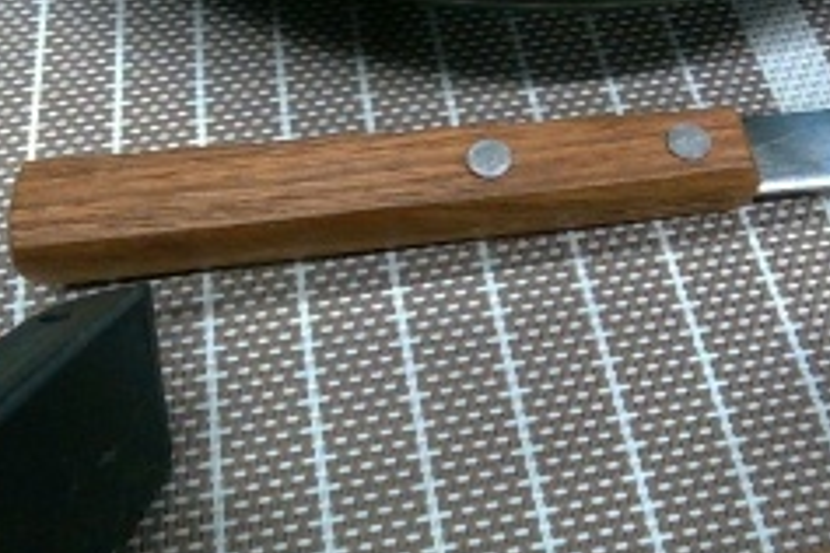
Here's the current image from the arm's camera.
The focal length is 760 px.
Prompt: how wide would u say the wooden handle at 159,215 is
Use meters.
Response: 0.015

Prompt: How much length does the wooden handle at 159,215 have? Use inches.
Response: 3.8

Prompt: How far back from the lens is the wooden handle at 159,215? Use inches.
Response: 3.8

